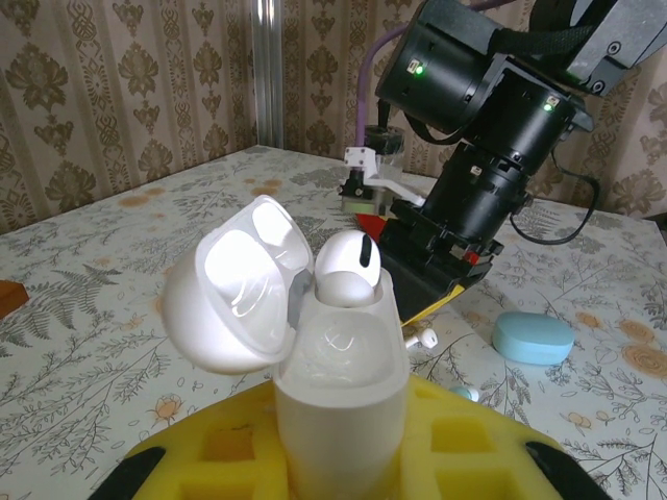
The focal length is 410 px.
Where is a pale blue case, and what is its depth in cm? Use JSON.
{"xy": [526, 338], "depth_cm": 30.8}
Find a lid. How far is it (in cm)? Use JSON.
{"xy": [232, 297], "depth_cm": 7.0}
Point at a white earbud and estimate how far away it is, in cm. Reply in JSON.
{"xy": [427, 338], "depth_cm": 32.6}
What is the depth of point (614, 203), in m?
0.642
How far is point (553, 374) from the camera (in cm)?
30.9
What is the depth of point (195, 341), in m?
0.065
